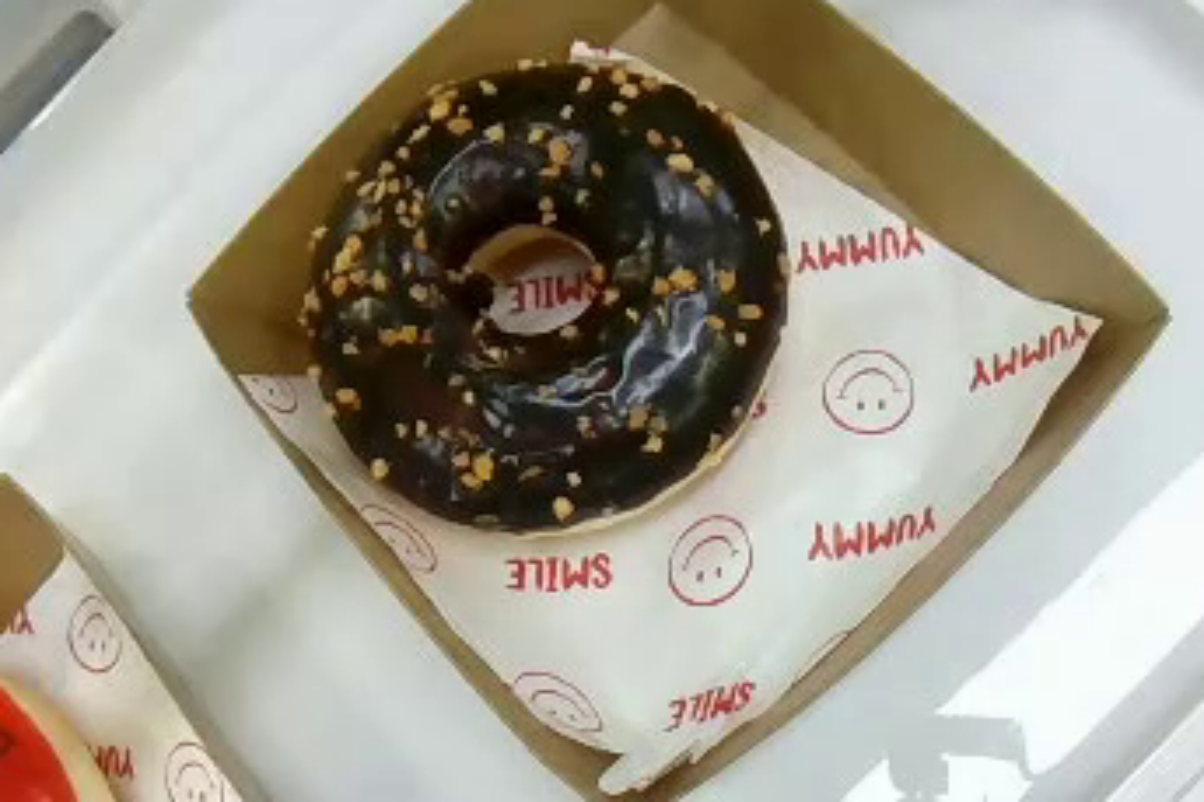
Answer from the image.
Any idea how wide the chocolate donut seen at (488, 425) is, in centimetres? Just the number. 8.9
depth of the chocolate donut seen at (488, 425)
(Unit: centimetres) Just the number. 22.4
